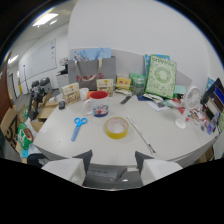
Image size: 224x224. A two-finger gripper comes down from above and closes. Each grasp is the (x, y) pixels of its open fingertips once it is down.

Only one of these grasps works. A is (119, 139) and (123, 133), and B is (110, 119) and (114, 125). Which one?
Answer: B

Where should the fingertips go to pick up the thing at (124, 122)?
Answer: [[102, 128], [110, 128]]

